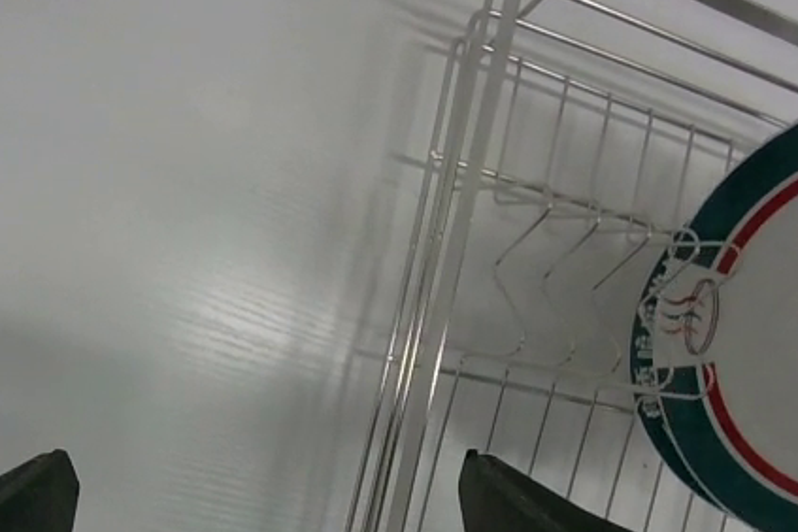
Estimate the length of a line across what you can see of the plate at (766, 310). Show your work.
Physical size ≈ 18.8 cm
Edge pixels: (763, 146), (763, 531)
Size in pixels = 531 − 146 = 385 px
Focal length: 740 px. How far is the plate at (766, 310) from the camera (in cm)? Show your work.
Depth = focal length × physical size ÷ size in pixels = 740 × 18.8 ÷ 385 = 36.1 cm
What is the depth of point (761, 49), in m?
0.461
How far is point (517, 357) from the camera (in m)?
0.433
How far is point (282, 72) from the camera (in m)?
0.375
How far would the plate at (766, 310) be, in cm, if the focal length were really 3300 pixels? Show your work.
Depth = focal length × physical size ÷ size in pixels = 3300 × 18.8 ÷ 385 = 161.1 cm
